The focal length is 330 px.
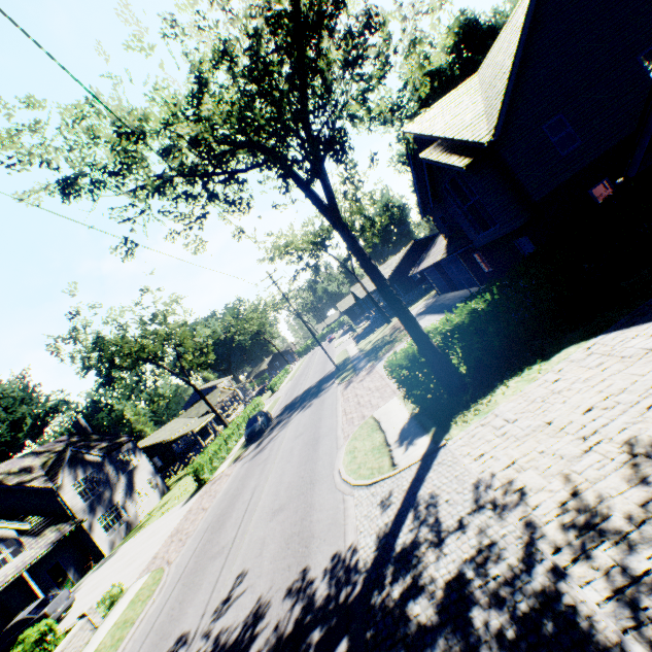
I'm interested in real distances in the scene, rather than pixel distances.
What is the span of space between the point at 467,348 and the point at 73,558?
106 ft

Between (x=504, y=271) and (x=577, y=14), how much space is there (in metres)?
12.0

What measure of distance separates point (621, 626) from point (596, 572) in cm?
66

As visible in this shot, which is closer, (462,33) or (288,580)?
(288,580)

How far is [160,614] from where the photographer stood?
11.3m

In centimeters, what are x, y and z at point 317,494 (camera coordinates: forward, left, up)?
(1155, 28, -592)

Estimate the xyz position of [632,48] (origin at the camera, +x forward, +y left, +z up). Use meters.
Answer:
(14.54, -13.53, 12.20)

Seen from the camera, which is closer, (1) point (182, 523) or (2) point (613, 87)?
(2) point (613, 87)

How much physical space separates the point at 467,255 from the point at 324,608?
2257 cm

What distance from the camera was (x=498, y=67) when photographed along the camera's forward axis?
16.0 meters

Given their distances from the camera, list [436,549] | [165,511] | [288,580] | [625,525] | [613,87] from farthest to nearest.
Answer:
[165,511]
[613,87]
[288,580]
[436,549]
[625,525]

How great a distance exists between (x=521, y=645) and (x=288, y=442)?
1755cm

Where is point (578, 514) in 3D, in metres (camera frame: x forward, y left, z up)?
(5.11, -3.92, -2.93)

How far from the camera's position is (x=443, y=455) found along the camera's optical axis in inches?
345

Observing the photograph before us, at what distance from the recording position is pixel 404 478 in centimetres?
891

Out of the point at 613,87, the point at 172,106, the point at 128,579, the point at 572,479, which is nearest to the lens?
the point at 572,479

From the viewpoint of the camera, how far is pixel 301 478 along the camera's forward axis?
13.9 m

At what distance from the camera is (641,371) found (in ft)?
22.7

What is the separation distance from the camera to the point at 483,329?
11.7 meters

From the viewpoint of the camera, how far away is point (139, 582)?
15.2 metres

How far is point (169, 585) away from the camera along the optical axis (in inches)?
510

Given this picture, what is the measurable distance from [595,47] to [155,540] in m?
34.7

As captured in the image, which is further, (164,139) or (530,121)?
(164,139)
